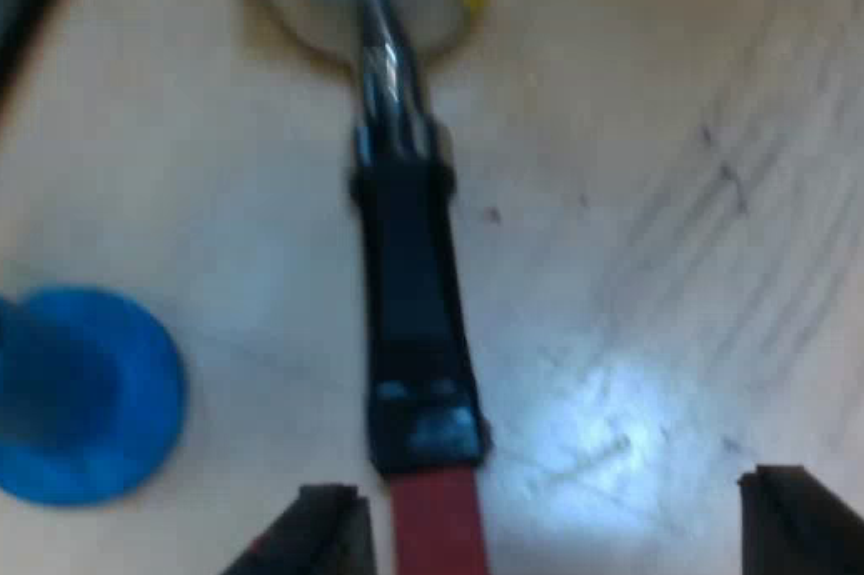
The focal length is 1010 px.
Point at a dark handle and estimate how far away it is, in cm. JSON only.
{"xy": [417, 300], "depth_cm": 23.2}
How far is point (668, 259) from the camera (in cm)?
25.8
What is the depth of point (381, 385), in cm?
23.1
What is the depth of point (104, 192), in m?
0.26
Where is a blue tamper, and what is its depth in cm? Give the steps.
Position in the image: (74, 400)
Opposite edges: (89, 287), (89, 505)
Size in the image = 505 - 287 = 218 px
True size ≈ 5.0 cm
Depth = focal length × true size / size in the image = 1010 × 5.0 / 218 = 23.2 cm
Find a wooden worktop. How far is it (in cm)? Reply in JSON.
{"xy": [741, 150], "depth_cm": 26.4}
